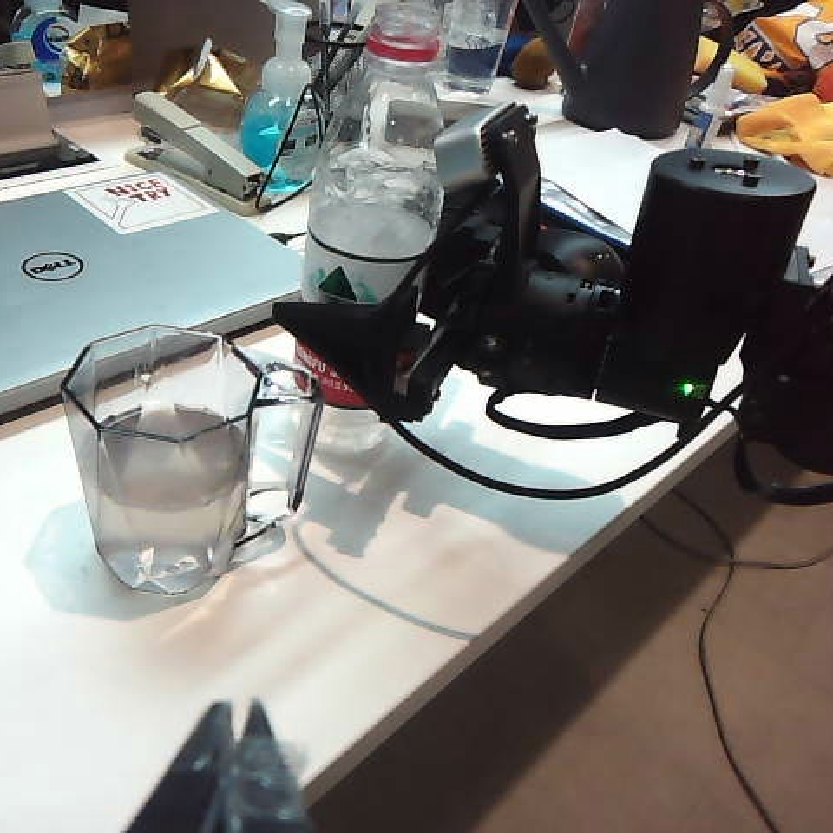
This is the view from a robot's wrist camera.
Measured side to side, is the mug at <184, 459> larger than 200mm? -> No.
how far away is the mug at <184, 459> from the camera in this shot
Report lengths in mm. -> 302mm.
Depth of the bottle at <377, 186> from the viewer in mm? -> 357mm.
If you measured straight from the bottle at <377, 186> to the mug at <184, 459> with a ruler, what would you get in mm? -> 154mm.
